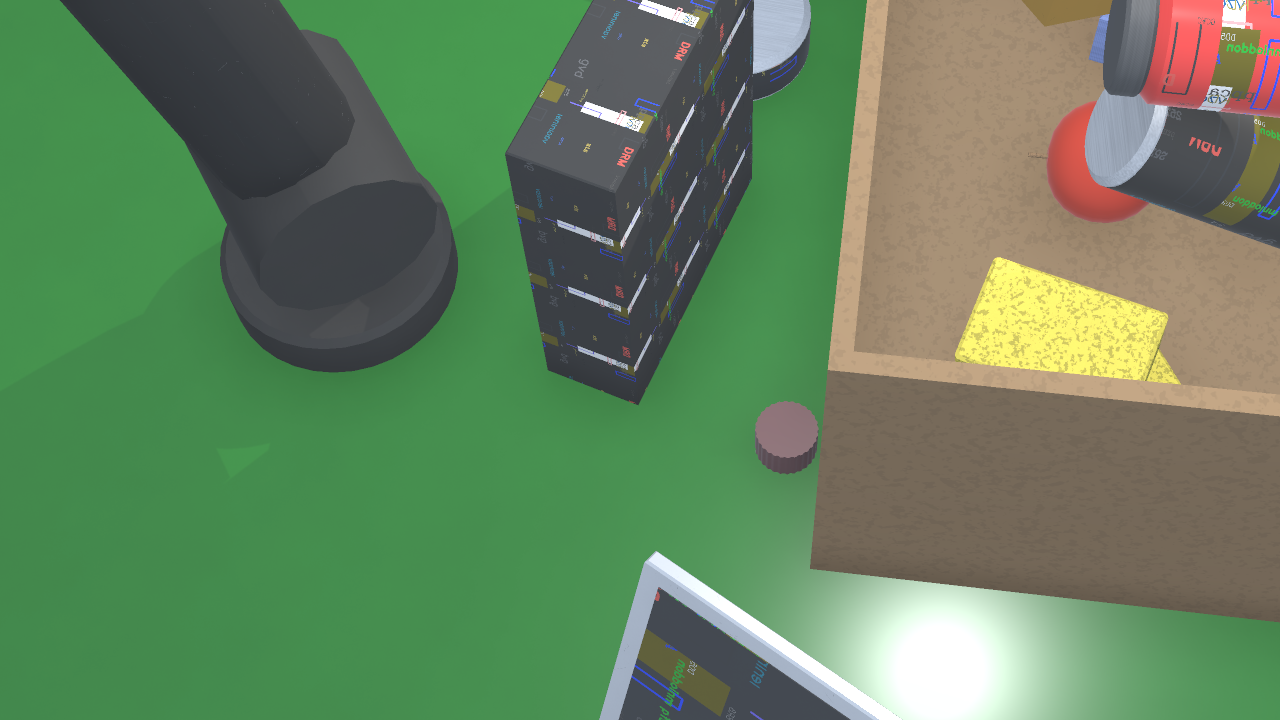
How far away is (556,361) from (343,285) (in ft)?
0.393

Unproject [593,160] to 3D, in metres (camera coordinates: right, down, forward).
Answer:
(-0.020, -0.087, 0.820)

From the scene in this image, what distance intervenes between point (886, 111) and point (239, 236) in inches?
14.87

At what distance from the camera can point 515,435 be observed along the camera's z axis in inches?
39.11

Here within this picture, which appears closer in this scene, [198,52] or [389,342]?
[198,52]

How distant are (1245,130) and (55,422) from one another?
633 millimetres

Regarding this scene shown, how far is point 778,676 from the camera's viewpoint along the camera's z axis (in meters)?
0.736

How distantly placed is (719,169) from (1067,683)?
31.2 centimetres

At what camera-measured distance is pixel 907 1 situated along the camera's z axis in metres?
1.109

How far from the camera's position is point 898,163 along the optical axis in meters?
1.057

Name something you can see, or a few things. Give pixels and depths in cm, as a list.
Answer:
- cap (786, 437): 96.3 cm
- box (632, 179): 83.1 cm

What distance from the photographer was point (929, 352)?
1001 mm

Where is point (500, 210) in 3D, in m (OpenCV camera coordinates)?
(-0.078, -0.084, 1.059)

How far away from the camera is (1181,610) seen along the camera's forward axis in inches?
36.65

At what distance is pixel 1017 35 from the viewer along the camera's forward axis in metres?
1.093

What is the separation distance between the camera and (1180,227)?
102.9 cm

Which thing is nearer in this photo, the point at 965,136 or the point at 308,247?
the point at 308,247

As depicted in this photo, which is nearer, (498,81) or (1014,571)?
(1014,571)
